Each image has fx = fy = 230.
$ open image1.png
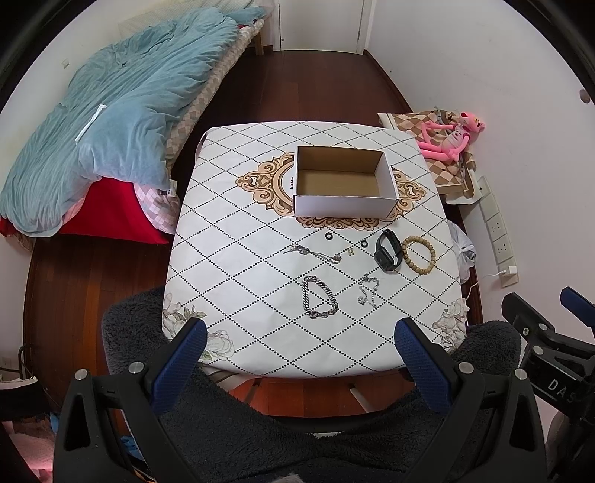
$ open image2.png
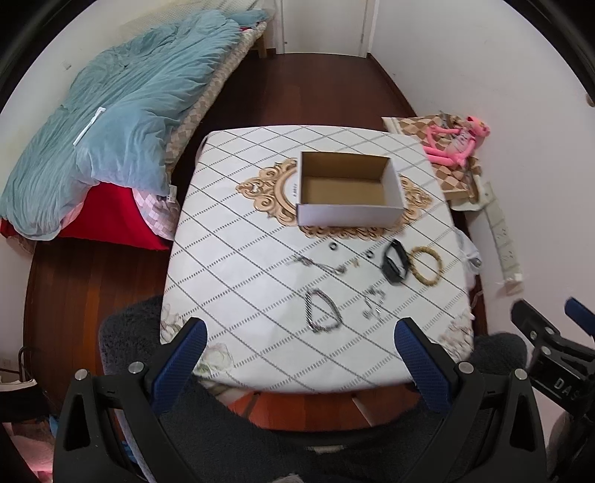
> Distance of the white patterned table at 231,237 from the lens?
About 40.1cm
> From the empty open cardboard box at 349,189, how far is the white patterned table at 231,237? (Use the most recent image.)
About 24.8cm
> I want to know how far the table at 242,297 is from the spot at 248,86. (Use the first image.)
About 166.9cm
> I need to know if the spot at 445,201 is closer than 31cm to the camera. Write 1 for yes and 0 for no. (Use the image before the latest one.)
0
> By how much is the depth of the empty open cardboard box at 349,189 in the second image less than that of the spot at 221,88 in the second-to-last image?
91.4cm
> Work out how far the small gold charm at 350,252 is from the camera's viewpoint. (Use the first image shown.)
About 40.0cm
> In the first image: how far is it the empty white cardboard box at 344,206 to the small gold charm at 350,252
About 8.2cm
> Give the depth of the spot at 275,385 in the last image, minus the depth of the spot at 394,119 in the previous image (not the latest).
-55.5cm
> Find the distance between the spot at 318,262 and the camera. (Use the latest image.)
About 38.3cm
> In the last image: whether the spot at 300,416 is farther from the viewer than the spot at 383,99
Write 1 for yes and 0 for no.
0
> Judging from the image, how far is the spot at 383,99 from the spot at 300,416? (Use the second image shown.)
About 193.0cm
